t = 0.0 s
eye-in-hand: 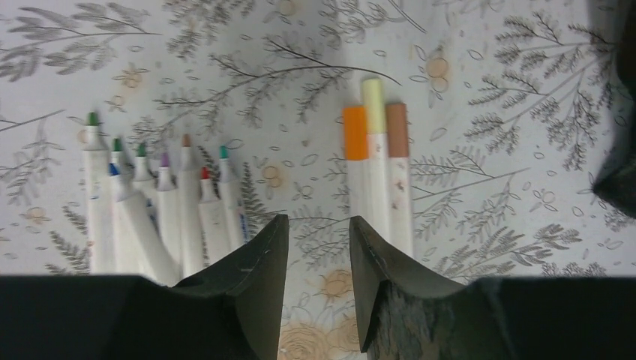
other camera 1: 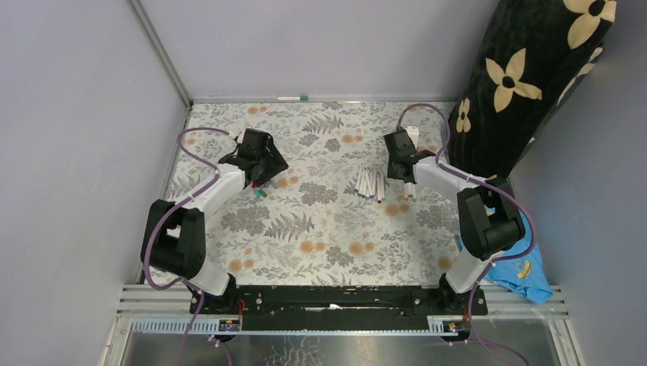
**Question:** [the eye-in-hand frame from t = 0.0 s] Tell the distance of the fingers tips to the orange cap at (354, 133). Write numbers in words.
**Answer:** Six centimetres

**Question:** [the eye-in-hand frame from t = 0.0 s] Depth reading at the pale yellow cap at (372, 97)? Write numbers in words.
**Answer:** Eighteen centimetres

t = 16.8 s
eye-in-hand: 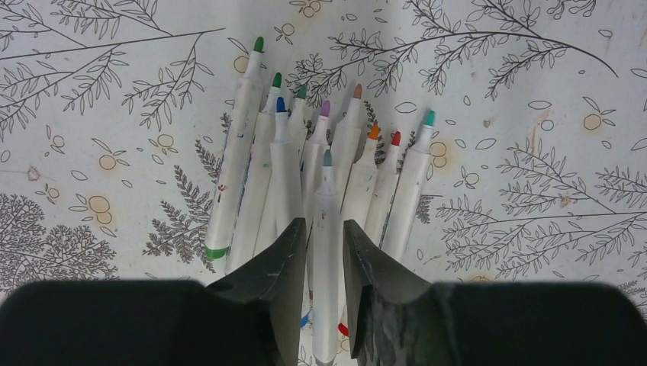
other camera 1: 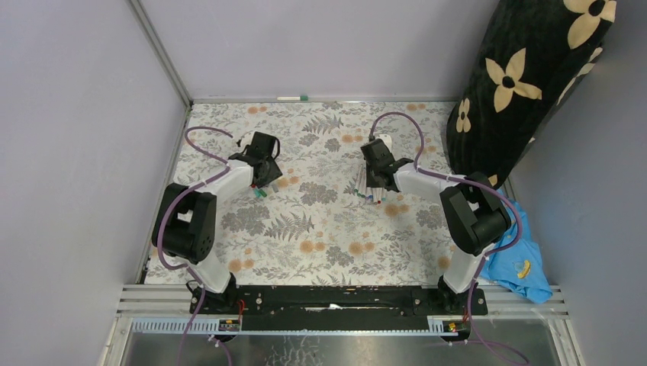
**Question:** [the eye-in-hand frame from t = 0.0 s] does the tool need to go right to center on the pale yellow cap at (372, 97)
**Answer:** Yes

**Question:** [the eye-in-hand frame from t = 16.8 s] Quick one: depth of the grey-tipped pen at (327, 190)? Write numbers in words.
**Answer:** Fifteen centimetres

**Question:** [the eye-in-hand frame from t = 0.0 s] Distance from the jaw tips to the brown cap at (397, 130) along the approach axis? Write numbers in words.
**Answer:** Six centimetres

